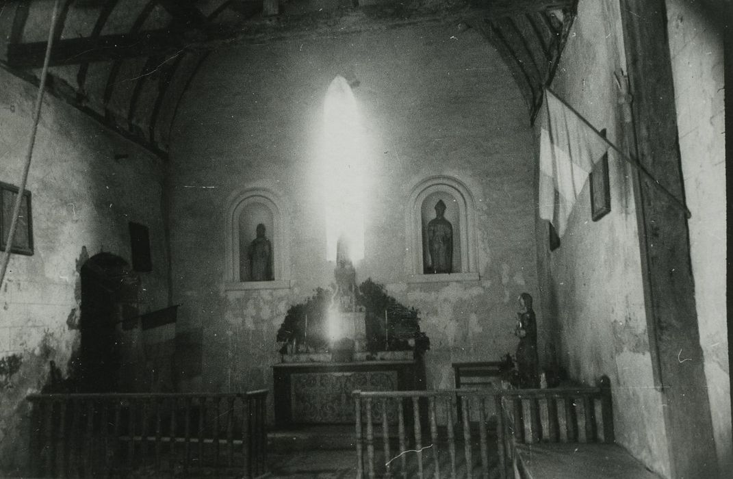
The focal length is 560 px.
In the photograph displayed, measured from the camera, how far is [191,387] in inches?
376

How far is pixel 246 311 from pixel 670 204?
7.26 metres

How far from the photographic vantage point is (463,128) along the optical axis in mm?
9477

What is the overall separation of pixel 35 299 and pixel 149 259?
109 inches

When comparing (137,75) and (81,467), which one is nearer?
(81,467)

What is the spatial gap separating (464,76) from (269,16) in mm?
4350

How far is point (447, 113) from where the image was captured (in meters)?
9.55

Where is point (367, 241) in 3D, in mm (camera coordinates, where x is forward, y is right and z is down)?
(9523, 23, 29)

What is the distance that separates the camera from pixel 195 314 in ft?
32.0

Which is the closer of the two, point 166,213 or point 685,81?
point 685,81

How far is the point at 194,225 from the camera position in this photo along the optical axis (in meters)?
9.95

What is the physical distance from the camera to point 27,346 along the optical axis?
20.6 ft

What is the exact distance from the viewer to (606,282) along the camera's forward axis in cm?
518

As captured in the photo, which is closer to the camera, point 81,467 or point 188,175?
point 81,467

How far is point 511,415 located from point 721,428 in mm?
2004

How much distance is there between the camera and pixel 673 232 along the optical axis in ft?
12.6

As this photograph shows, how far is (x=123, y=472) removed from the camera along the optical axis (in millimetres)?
5758

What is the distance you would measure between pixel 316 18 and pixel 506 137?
4375 millimetres

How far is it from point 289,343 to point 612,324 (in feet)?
17.7

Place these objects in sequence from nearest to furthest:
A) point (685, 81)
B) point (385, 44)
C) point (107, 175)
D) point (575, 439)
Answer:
point (685, 81), point (575, 439), point (107, 175), point (385, 44)

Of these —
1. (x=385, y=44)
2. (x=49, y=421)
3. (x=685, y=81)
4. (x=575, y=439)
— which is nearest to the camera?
(x=685, y=81)

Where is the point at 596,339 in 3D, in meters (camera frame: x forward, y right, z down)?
(5.65, 2.33, 1.01)

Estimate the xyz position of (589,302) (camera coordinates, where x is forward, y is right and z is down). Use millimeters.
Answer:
(5918, 2364, 671)
